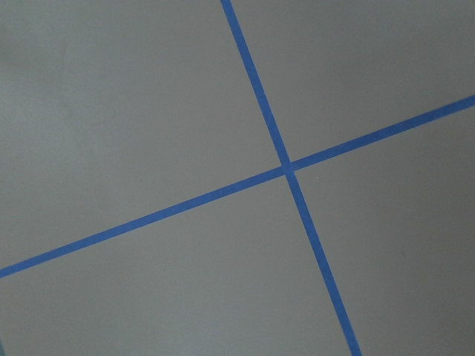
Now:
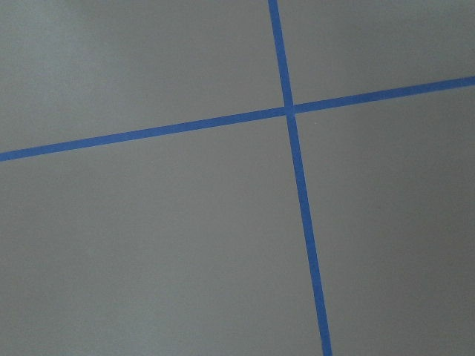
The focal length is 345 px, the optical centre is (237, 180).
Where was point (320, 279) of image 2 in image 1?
[355, 338]
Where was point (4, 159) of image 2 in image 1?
[17, 270]
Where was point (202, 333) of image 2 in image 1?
out of view
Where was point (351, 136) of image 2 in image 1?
[358, 183]
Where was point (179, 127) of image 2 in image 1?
[179, 208]
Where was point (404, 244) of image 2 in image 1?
[437, 287]
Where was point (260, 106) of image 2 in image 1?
[257, 170]
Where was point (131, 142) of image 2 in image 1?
[135, 231]
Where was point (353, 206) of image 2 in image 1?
[375, 256]
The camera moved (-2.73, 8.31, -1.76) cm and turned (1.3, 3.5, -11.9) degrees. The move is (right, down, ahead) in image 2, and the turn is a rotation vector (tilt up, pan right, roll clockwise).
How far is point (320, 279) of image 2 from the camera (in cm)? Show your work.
Same point in image 1: (355, 338)
Lens distortion: small
Corrected for the turn = (355, 338) rotated by (-1.3, -3.5, 11.9) degrees = (298, 364)
Parallax in y = 364 - 279 = 85 px
Pixels from centre = 364 - 180 = 184 px
Depth = (focal length * move down - pixels from centre * move ahead) / parallax = (345 * 8.31 - 184 * (-1.76)) / 85 = (2866.95 - (-323.84)) / 85 = 3190.79 / 85 = 37.5 cm
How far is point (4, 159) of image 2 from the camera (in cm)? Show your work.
Same point in image 1: (17, 270)
Lens distortion: small
Corrected for the turn = (17, 270) rotated by (-1.3, -3.5, 11.9) degrees = (-31, 231)
Parallax in y = 231 - 159 = 72 px
Pixels from centre = 231 - 180 = 51 px
Depth = (focal length * move down - pixels from centre * move ahead) / parallax = (345 * 8.31 - 51 * (-1.76)) / 72 = (2866.95 - (-89.76)) / 72 = 2956.71 / 72 = 41.1 cm
